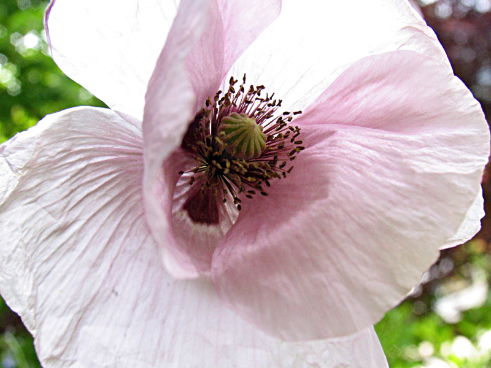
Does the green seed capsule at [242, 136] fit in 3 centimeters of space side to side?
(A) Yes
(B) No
A
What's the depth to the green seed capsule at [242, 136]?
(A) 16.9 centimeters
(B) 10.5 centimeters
A
